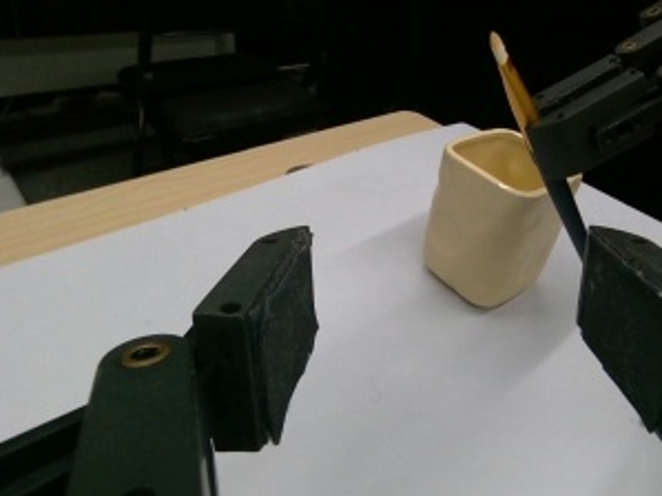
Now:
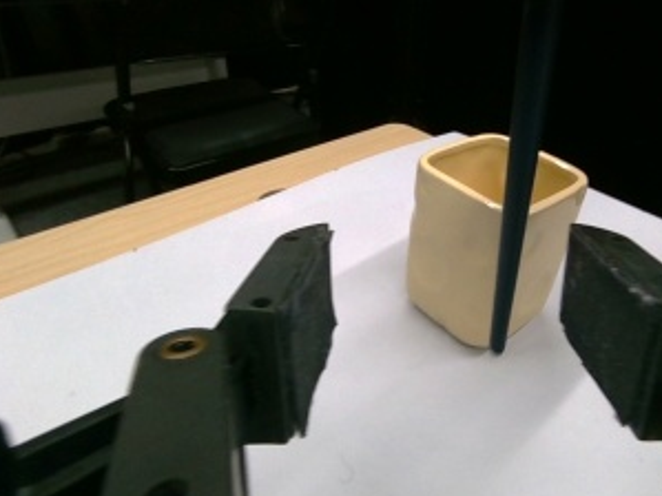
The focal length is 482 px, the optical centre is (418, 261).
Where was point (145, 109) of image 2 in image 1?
[161, 79]
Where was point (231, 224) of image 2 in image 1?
[266, 193]
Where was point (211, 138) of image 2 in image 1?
[224, 111]
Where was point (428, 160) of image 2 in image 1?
[452, 147]
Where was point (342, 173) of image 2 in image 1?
[362, 154]
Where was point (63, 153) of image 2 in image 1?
[65, 116]
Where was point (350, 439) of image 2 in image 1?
[378, 373]
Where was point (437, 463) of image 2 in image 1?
[448, 395]
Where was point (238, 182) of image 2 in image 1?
[266, 156]
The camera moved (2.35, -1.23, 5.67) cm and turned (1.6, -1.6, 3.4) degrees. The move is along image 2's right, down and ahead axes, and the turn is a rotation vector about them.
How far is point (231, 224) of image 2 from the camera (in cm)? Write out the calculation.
In image 1: (266, 193)
Lens distortion: small
Corrected for the turn = (266, 193) rotated by (-1.6, 1.6, -3.4) degrees = (278, 216)
Parallax in x = 278 - 231 = 47 px
Pixels from centre = 278 - 418 = -140 px
Depth = (focal length × move right - pixels from centre × move ahead) / parallax = (482 × 2.35 - (-140) × 5.67) / 47 = (1132.7 - (-793.8)) / 47 = 1926.5 / 47 = 41.0 cm
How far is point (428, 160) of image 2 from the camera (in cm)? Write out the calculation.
In image 1: (452, 147)
Lens distortion: small
Corrected for the turn = (452, 147) rotated by (-1.6, 1.6, -3.4) degrees = (459, 159)
Parallax in x = 459 - 428 = 31 px
Pixels from centre = 459 - 418 = 41 px
Depth = (focal length × move right - pixels from centre × move ahead) / parallax = (482 × 2.35 - 41 × 5.67) / 31 = (1132.7 - 232.47) / 31 = 900.23 / 31 = 29.0 cm
